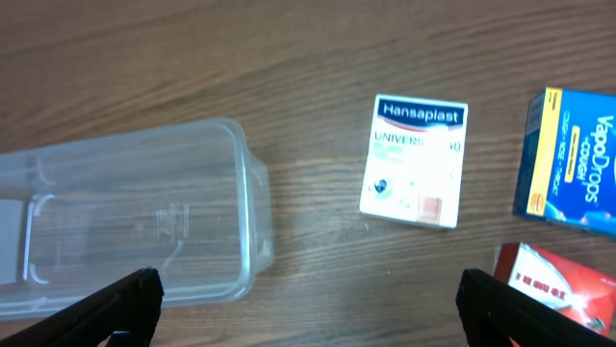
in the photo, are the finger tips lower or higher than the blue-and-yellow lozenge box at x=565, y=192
lower
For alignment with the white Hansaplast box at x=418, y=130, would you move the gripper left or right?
right
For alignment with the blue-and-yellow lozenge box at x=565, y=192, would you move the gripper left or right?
right
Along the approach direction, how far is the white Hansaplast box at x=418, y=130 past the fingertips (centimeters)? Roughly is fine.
19
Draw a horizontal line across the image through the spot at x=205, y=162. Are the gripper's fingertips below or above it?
below
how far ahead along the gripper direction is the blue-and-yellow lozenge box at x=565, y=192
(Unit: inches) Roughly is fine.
6
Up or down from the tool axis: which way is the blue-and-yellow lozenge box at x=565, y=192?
down
